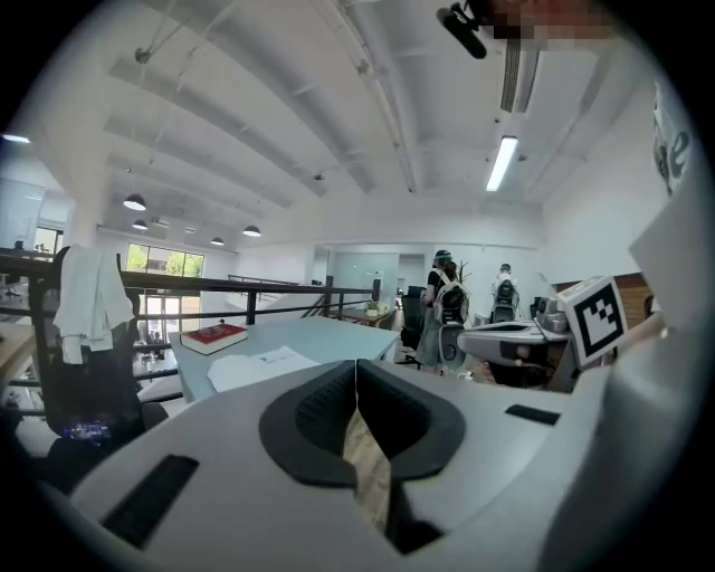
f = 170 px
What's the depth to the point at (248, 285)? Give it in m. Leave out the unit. 1.14
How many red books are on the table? One
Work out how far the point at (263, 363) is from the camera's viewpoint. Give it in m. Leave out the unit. 0.53
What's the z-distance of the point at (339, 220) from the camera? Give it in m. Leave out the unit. 4.62
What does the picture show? A fisheye view of a bright, white-walled office with a black-padded gripper in front, a table with a red book and papers, and two people wearing backpacks in the background.
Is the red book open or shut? Shut
